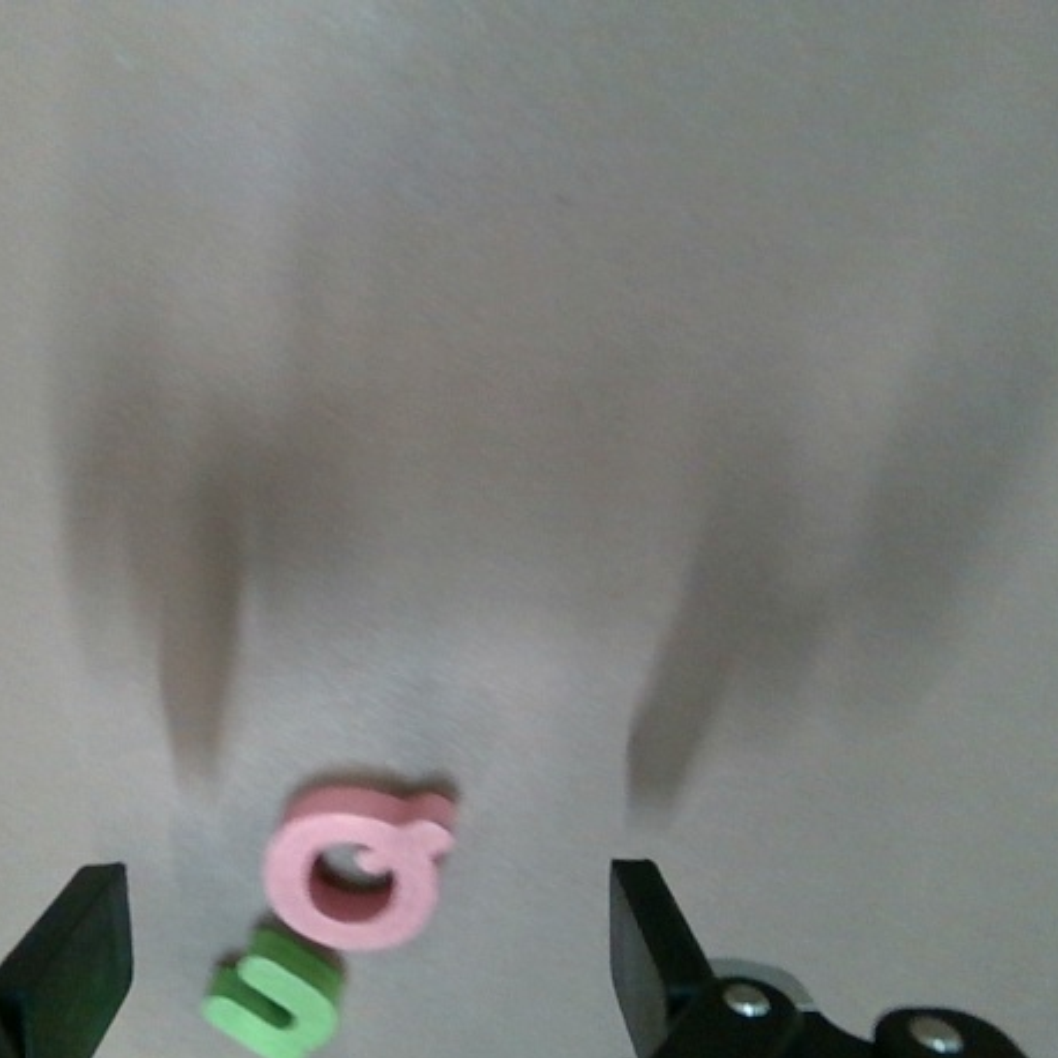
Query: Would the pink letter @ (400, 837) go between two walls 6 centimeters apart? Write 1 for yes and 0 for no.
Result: 1
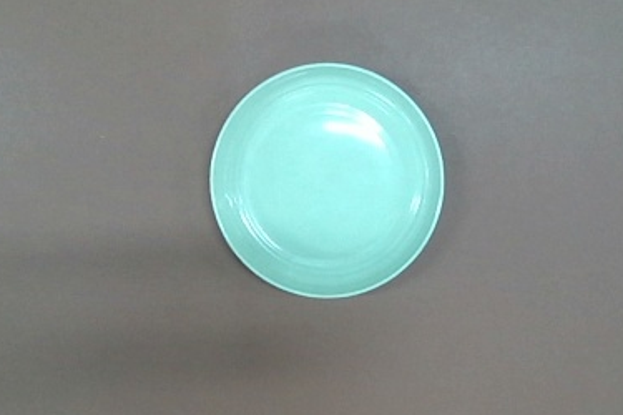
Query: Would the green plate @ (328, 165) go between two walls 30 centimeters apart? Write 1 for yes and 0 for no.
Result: 1
